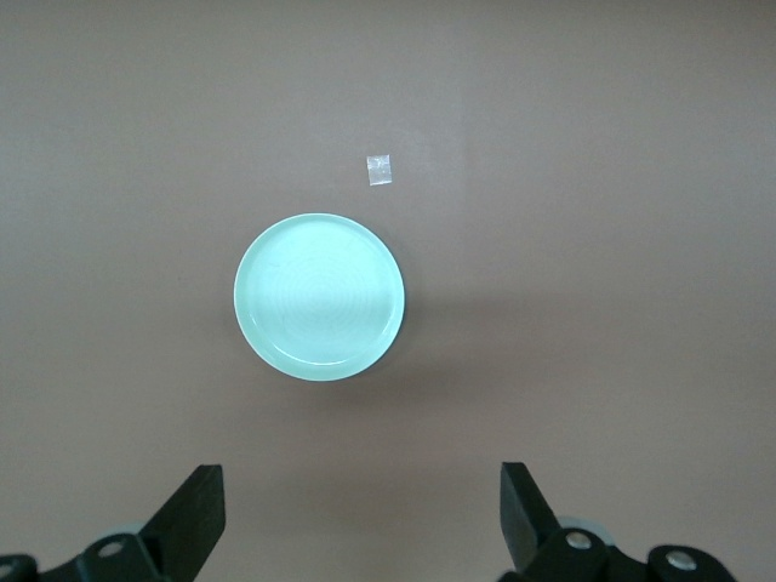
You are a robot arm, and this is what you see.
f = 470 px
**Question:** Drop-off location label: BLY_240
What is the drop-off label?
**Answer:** The drop-off label is BLY_240.

**Question:** How much more forward travel do the fingers need to be level with the small pale scrap seen at (381, 169)? In cm, please.
**Answer:** I'd say 35.2 centimeters.

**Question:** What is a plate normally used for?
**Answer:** A plate is normally used for holding or serving food.

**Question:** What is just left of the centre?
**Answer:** It is a round, pale turquoise plate.

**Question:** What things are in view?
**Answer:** A pale turquoise plate, a small shiny clear or whitish square, and two black gripper fingers are in view on a plain greyish-brown surface.

